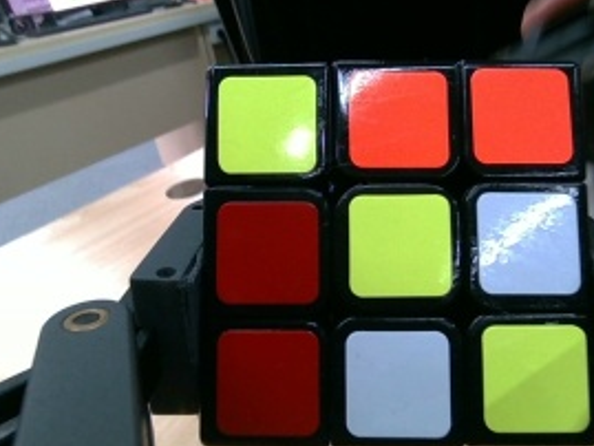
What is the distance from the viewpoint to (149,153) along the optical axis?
232.4 centimetres

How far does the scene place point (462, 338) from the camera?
7.3 centimetres

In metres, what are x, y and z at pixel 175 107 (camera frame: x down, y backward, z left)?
(-0.442, -1.852, 0.459)

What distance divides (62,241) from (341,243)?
453 mm

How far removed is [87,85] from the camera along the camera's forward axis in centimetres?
158.6

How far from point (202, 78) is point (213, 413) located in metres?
1.970

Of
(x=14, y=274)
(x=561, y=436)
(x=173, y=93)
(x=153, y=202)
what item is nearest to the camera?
(x=561, y=436)

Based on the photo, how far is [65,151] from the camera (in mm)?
1576

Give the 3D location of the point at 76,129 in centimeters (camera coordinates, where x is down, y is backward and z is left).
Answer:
(-30.4, -158.9, 71.1)

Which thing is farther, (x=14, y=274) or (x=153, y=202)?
(x=153, y=202)

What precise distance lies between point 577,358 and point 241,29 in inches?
61.14

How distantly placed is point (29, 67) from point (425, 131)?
164.6 cm

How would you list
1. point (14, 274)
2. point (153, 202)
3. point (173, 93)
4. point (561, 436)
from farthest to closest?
1. point (173, 93)
2. point (153, 202)
3. point (14, 274)
4. point (561, 436)

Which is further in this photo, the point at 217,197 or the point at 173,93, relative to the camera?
the point at 173,93

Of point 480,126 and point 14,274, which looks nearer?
point 480,126

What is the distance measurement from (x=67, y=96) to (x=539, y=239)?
1708 millimetres

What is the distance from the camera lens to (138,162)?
228.6cm

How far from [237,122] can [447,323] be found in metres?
0.047

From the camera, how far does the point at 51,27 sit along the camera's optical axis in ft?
5.925

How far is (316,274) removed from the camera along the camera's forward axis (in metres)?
0.076

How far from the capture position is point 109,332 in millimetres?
70

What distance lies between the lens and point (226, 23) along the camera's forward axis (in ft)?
5.026

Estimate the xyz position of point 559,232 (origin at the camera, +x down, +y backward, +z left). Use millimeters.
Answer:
(2, -72, -41)
